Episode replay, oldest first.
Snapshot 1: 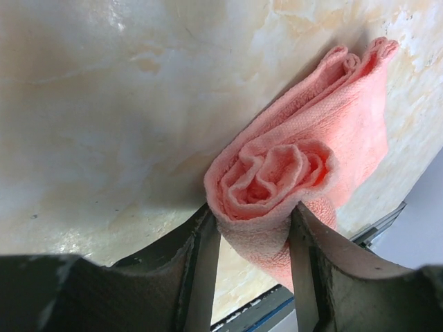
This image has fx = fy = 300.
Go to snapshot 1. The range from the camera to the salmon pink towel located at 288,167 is 126 mm.
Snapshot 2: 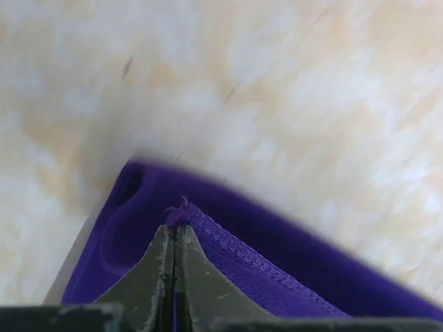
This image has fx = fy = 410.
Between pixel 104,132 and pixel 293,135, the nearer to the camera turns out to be pixel 104,132.
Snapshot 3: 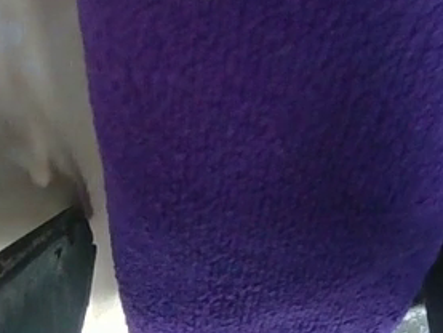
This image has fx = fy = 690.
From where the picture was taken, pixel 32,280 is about 112 mm away.
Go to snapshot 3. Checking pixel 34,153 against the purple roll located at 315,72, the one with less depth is the purple roll located at 315,72.
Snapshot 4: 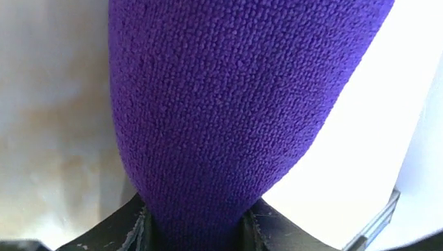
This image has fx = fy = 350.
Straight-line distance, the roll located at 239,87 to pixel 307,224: 317 mm.
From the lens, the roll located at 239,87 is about 79 mm away.
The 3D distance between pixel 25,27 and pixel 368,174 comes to 475 mm.
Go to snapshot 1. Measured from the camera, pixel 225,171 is 130 mm away.
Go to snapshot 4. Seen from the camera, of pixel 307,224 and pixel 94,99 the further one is pixel 307,224.
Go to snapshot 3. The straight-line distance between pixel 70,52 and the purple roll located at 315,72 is 63 mm.
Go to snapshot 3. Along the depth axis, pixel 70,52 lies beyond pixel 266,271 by 24 mm.
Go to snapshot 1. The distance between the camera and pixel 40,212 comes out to 95 mm.
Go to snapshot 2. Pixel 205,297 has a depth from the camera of 83 mm.
